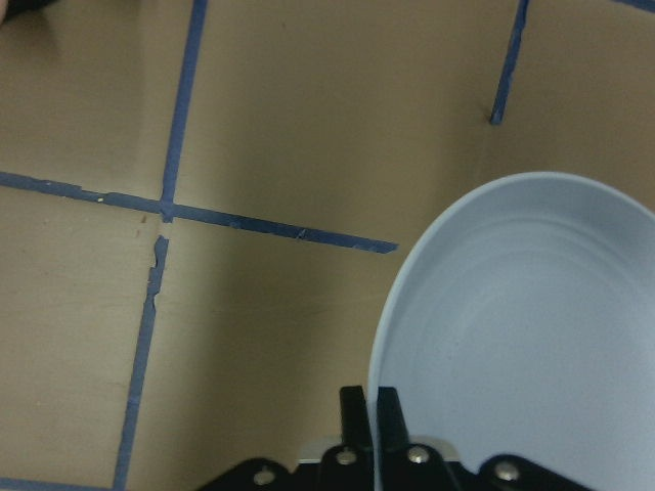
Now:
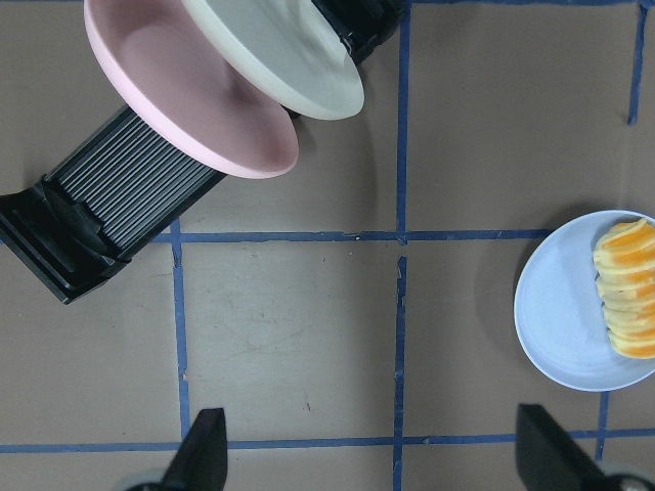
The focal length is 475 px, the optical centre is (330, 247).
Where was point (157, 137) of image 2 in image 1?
out of view
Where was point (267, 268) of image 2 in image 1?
out of view
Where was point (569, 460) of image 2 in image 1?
on the gripper
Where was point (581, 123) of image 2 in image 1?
[431, 109]
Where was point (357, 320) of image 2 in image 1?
[84, 315]
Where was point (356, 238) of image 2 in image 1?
[99, 200]
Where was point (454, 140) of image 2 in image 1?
[259, 93]
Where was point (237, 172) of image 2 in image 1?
out of view
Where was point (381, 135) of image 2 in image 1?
[156, 62]
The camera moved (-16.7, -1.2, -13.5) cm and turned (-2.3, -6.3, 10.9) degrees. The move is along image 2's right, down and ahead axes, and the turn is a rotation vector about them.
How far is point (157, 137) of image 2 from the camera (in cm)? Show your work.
Same point in image 1: out of view, so can't triangulate
Depth ≈ 47.2 cm
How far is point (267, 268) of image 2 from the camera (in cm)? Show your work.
Same point in image 1: out of view, so can't triangulate
Depth ≈ 50.9 cm
